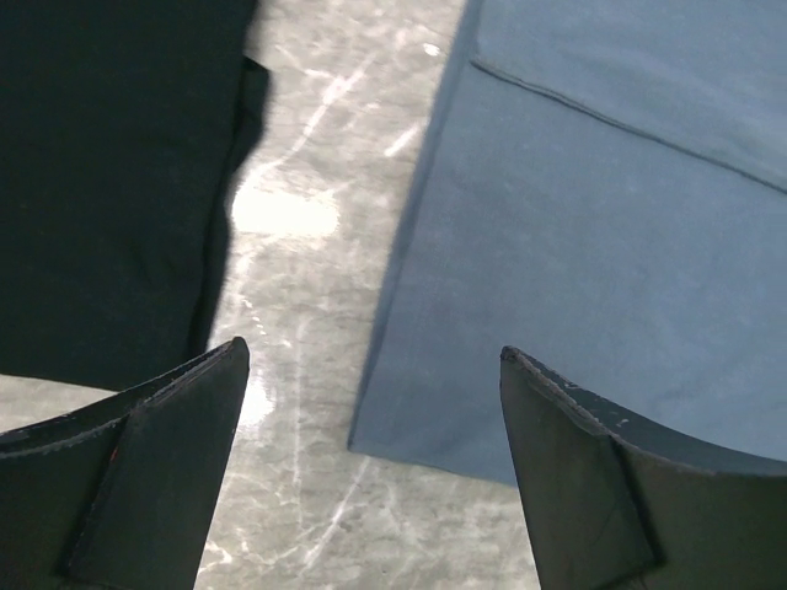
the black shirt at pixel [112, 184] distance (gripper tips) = 17.1 centimetres
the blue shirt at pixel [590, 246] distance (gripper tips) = 20.0 centimetres
